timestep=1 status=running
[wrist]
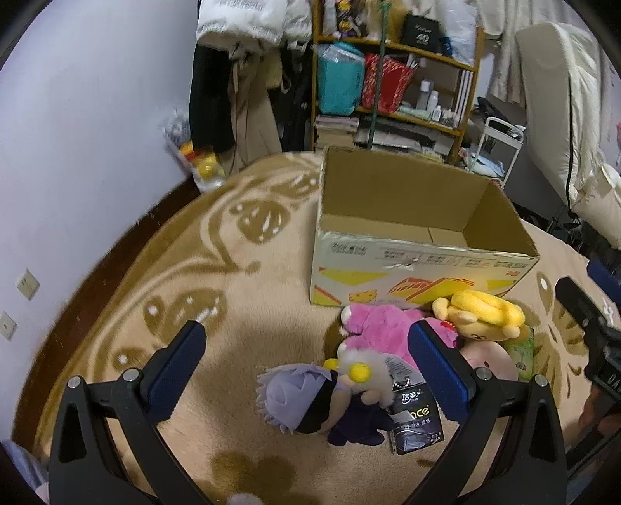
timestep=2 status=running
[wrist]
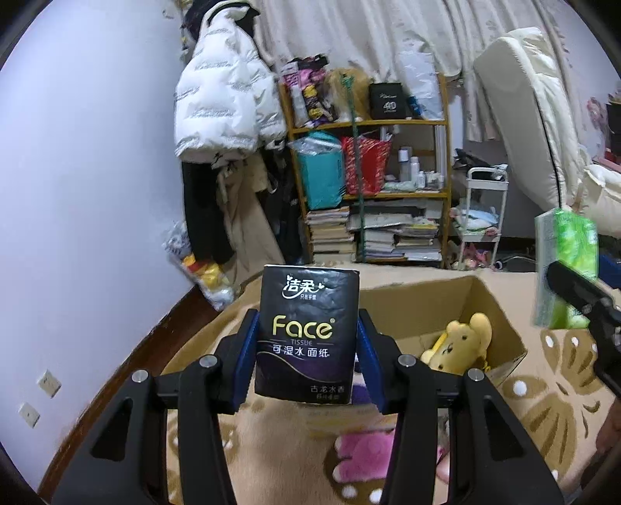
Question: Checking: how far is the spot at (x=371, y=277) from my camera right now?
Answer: I'd say 519mm.

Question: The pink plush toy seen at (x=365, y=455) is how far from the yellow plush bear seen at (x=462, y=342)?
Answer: That's roughly 175mm.

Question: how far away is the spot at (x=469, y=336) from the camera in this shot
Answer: Close to 236mm.

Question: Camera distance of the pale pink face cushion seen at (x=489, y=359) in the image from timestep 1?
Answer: It's about 159mm away.

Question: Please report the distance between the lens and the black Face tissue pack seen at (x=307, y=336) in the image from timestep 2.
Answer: Estimated at 99mm.

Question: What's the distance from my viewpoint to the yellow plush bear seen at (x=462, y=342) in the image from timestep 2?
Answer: Its depth is about 237mm.

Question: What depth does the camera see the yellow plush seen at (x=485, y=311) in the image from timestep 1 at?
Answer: Looks like 165mm.

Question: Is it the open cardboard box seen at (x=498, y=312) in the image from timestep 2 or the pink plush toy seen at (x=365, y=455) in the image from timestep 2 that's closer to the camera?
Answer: The pink plush toy, by the look of it.

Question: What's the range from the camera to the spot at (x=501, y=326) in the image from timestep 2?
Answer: Close to 209mm.

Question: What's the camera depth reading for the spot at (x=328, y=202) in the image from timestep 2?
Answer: I'd estimate 1041mm.

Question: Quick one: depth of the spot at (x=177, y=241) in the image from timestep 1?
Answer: 352mm or so.

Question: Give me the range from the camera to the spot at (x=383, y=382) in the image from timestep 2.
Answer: The spot at (x=383, y=382) in the image from timestep 2 sits about 67mm away.

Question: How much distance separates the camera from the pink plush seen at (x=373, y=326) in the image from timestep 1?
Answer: Close to 205mm.

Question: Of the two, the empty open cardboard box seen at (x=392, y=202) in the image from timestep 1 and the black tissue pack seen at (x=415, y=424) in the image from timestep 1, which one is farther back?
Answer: Looks like the empty open cardboard box.

